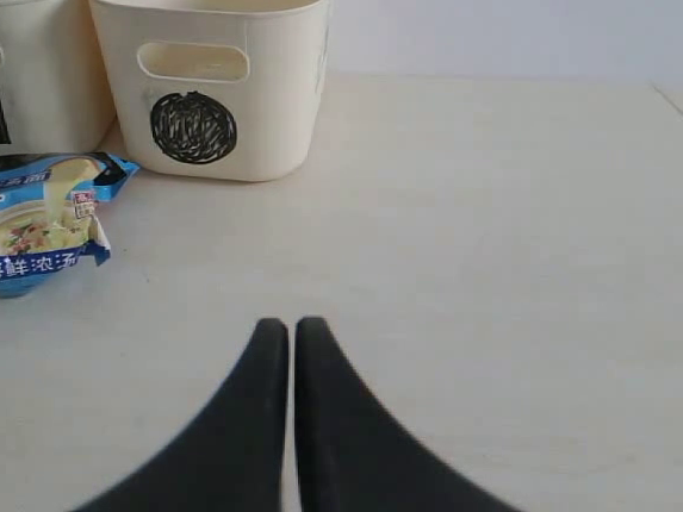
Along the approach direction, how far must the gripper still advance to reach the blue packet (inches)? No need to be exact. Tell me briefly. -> 9 in from the fingertips.
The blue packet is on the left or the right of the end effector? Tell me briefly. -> Left.
